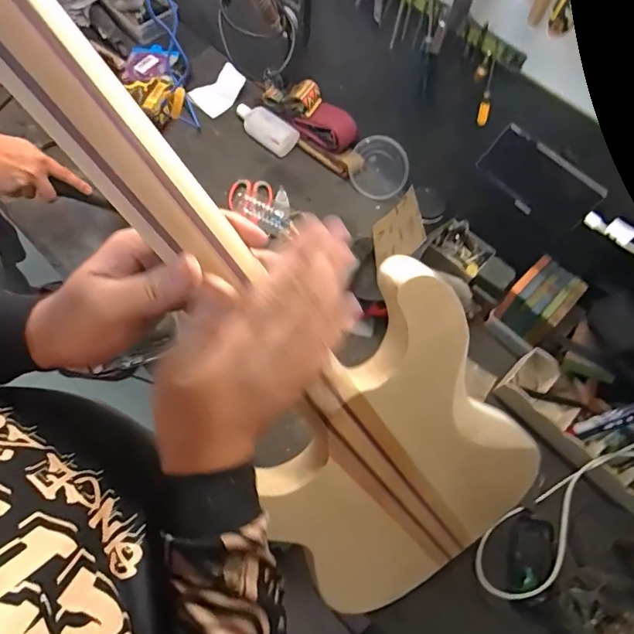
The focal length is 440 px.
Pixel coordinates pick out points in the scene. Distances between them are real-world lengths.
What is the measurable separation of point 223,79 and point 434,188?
0.54m

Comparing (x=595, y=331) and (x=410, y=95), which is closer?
(x=595, y=331)

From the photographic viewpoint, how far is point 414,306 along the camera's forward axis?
13.96 inches

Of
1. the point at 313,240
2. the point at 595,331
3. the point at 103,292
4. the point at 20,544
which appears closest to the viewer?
the point at 20,544

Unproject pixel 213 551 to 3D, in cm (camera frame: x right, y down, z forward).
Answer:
(-6.6, 14.9, 27.9)

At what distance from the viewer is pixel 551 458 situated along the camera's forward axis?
0.68 m

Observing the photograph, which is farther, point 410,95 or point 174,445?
point 410,95

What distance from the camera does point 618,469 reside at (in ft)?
2.21

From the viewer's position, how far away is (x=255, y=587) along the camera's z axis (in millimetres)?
290

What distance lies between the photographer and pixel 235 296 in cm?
28.1

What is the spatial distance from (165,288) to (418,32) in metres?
0.57

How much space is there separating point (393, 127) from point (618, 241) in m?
0.42

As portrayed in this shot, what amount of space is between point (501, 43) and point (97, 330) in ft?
1.91

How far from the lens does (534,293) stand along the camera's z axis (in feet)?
2.23

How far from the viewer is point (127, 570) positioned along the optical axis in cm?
27.0

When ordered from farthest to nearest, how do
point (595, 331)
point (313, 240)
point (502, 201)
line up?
point (502, 201) → point (595, 331) → point (313, 240)

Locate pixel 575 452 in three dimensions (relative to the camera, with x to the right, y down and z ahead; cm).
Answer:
(38.8, 20.4, 66.0)

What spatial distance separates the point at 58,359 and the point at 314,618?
0.89 meters

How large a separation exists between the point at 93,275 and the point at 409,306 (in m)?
0.23

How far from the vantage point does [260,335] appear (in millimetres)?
288

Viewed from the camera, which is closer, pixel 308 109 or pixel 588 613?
pixel 588 613

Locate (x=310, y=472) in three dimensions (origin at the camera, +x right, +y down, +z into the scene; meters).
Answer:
(-0.006, 0.144, 0.407)

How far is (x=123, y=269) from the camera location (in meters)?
0.28
